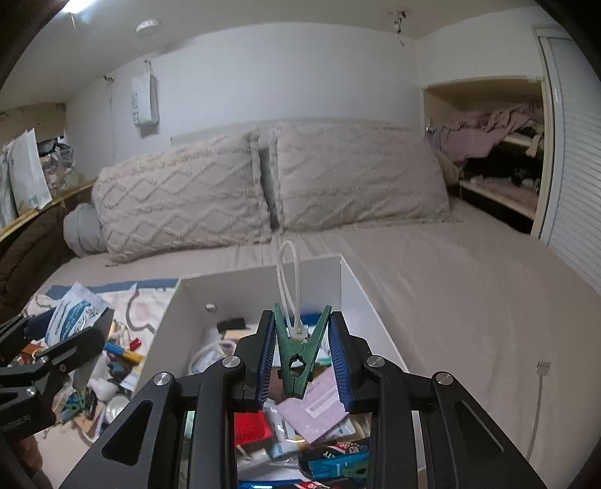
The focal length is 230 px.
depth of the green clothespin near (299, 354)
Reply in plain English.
It's roughly 10.3 cm from the lens.
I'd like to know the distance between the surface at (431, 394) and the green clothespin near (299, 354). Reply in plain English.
Best guess: 6.2 cm.
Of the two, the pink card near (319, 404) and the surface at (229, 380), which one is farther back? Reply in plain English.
The pink card near (319, 404) is farther.
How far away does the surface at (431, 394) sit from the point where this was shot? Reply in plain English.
About 6.3 cm from the camera.
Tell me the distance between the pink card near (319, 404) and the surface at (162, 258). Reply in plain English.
It comes to 69.5 cm.
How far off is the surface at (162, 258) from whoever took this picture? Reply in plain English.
The camera is 68.4 cm from the surface at (162, 258).
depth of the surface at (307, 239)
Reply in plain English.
The depth is 71.1 cm.
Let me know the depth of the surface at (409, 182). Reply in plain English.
74.5 cm.
